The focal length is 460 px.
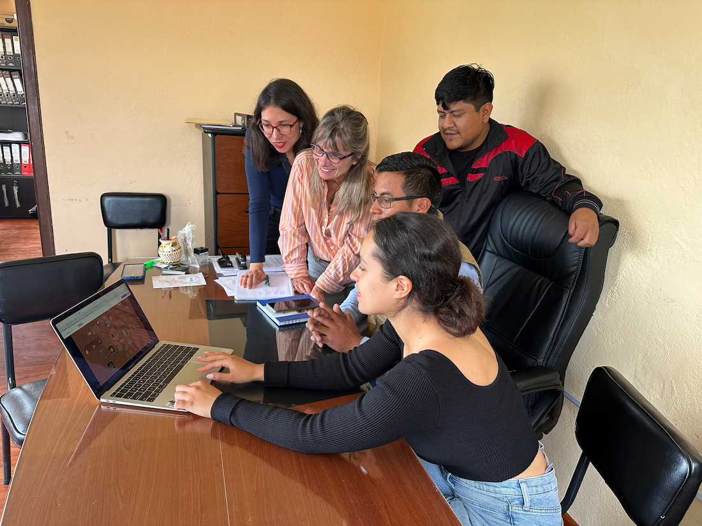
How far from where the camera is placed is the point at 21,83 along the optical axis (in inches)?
202

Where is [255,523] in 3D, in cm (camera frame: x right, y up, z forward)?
(-15, -41, 72)

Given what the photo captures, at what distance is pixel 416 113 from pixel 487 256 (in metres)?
1.47

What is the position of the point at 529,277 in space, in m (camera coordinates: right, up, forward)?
(0.58, -0.05, 1.50)

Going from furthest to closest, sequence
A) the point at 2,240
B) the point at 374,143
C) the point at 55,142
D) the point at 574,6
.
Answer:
the point at 2,240
the point at 374,143
the point at 55,142
the point at 574,6

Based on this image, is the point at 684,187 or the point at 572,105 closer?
the point at 684,187

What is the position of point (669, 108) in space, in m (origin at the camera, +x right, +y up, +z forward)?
(0.93, 0.45, 1.34)

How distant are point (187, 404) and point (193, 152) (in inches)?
102

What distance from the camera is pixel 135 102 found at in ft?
9.85

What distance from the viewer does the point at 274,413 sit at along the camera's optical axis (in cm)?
92

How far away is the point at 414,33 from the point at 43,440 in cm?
284

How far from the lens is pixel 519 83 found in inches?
78.2

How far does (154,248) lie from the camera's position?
3383 millimetres

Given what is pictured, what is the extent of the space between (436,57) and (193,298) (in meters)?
1.91

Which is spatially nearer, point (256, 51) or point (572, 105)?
point (572, 105)

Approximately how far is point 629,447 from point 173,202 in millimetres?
3038

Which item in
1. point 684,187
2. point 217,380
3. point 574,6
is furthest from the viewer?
point 574,6

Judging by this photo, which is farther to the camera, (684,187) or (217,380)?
(684,187)

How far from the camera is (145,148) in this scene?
310 centimetres

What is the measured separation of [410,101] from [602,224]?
1937 millimetres

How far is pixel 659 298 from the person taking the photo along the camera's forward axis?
1.39 metres

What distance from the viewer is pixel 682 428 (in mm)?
1324

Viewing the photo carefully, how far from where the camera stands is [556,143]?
5.93 feet
